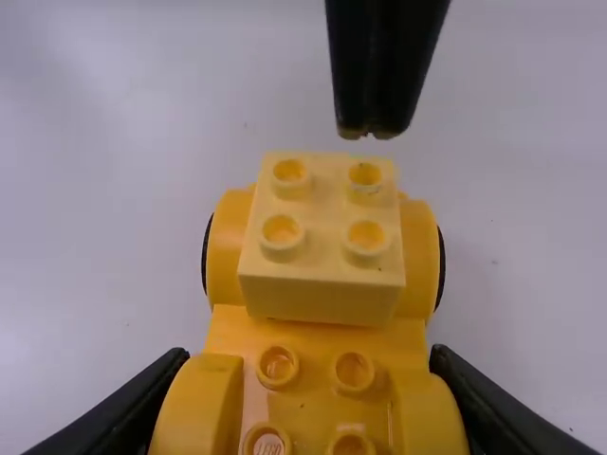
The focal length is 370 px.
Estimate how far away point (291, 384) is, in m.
0.080
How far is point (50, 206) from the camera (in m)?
0.142
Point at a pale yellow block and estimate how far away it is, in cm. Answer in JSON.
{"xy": [321, 294], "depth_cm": 7.7}
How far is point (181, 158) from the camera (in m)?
0.153
